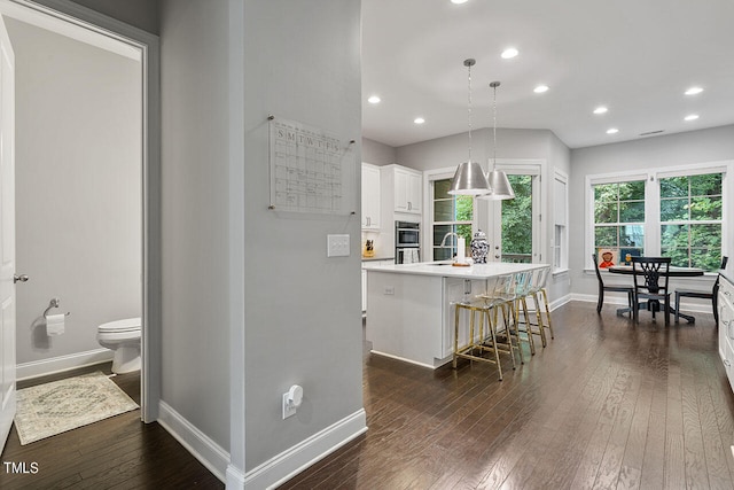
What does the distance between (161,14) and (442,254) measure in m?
5.23

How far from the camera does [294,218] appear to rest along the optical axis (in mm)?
1798

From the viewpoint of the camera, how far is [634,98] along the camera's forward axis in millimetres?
4555

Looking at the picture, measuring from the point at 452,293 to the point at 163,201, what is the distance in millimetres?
2386

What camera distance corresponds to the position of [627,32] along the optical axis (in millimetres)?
3115

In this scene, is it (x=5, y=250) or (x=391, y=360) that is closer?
(x=5, y=250)

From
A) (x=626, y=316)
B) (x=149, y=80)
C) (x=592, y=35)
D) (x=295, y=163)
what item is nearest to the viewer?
(x=295, y=163)

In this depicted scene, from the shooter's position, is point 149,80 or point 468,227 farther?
point 468,227

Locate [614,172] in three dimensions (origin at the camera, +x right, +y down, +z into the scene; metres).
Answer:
(4.42, -1.29, 6.61)

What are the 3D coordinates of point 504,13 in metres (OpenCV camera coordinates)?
(1.05, -1.78, 2.85)

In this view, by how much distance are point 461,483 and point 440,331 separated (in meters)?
1.56

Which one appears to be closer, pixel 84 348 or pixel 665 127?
pixel 84 348

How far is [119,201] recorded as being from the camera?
11.6ft

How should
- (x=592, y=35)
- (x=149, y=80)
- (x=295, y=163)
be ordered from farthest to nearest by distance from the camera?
(x=592, y=35) > (x=149, y=80) > (x=295, y=163)

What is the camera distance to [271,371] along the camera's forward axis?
5.62ft

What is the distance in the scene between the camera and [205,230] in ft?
6.11

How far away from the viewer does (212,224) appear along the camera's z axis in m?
1.81

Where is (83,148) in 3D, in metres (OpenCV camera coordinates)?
(-2.53, -0.86, 3.30)

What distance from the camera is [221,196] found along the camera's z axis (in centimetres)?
174

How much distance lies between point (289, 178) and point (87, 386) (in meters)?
2.50

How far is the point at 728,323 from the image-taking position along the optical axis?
2.76 meters

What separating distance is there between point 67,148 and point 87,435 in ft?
7.91

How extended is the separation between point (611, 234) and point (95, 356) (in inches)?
306
